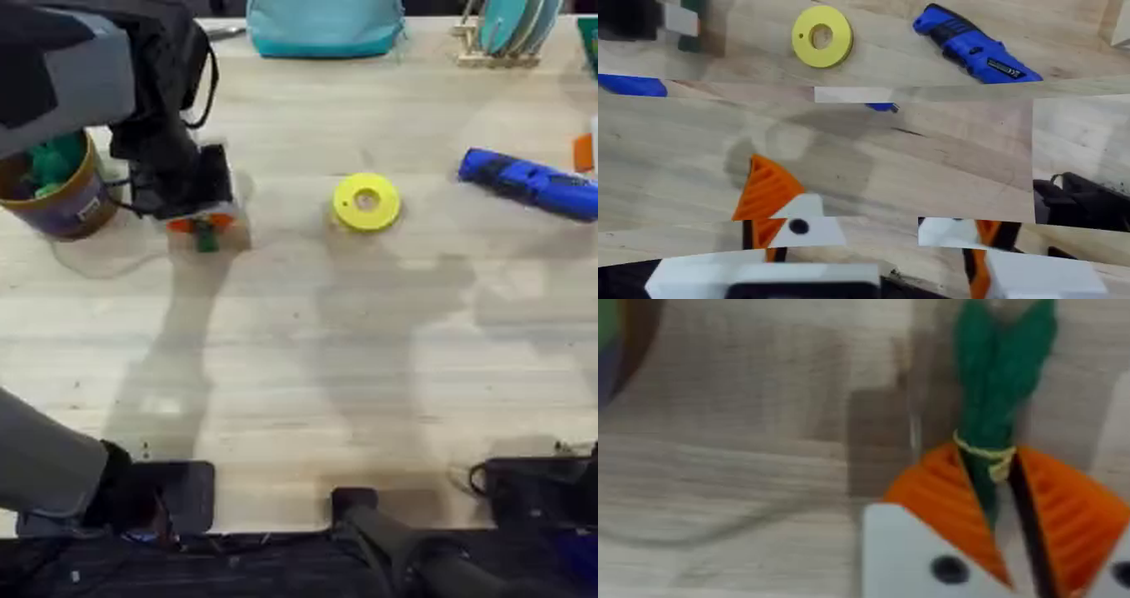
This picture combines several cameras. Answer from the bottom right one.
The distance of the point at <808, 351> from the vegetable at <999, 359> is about 7.2 centimeters.
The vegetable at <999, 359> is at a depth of 18.2 centimeters.
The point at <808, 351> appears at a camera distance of 18.3 centimeters.
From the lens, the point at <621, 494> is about 20.5 centimeters away.
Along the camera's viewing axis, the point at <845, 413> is 19.5 centimeters out.
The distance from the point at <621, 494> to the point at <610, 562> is 3.8 centimeters.
